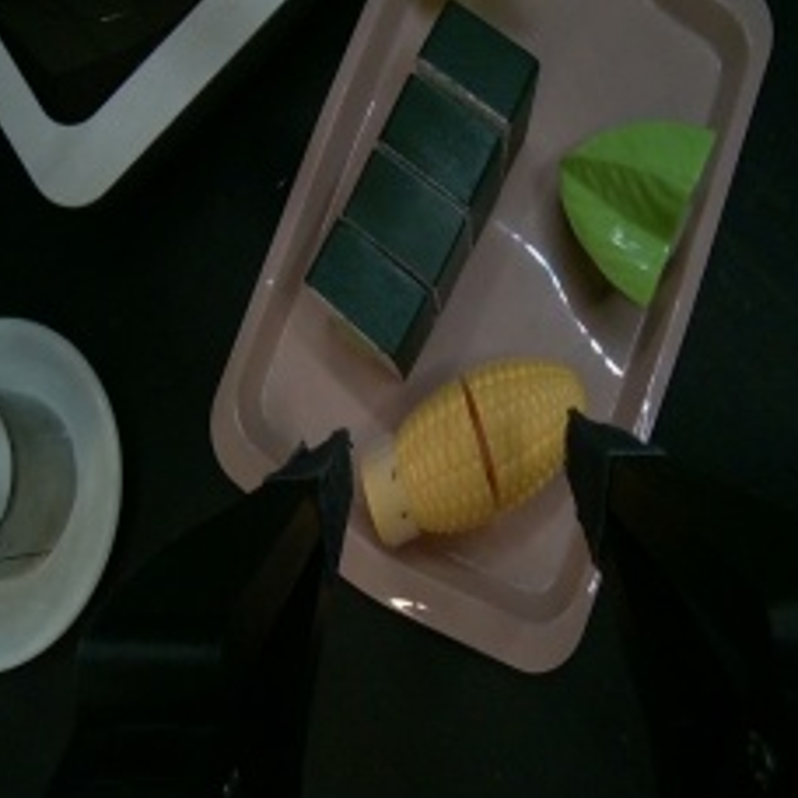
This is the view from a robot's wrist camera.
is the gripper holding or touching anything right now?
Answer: looks like it's closing around the toy corn
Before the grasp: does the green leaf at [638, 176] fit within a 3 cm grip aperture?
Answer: No
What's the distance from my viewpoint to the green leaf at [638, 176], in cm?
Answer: That's 18.2 cm.
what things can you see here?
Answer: there's a pinkish tray with a toy corn cob, a row of dark green blocks and a bright green leafy piece on it, plus parts of two whitish objects on the left.
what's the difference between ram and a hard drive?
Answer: ram holds data temporarily while the computer is running, while a hard drive keeps it even when the power is off.
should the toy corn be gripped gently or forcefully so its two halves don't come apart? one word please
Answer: gently
